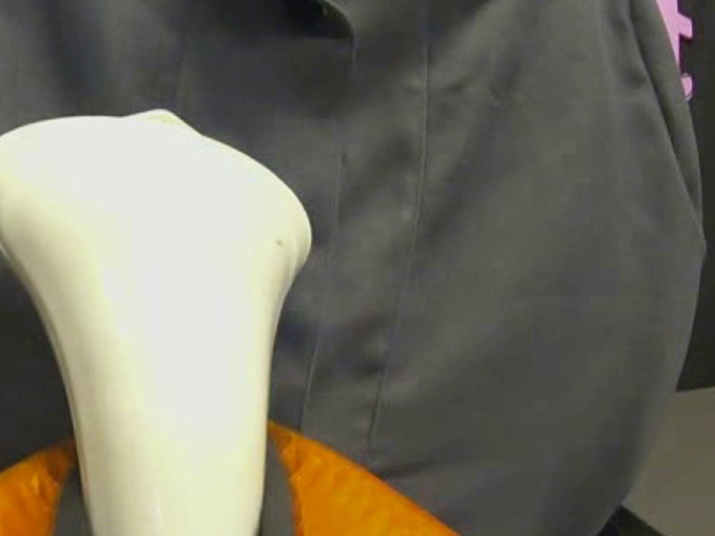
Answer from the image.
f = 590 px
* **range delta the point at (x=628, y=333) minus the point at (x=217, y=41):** 0.066m.
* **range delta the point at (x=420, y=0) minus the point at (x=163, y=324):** 0.122m.
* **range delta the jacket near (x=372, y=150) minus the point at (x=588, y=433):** -0.040m.
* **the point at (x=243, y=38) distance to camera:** 0.210m.
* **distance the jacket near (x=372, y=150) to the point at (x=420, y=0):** 0.084m.
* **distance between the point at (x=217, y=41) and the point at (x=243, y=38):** 0.011m.
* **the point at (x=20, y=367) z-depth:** 0.191m.
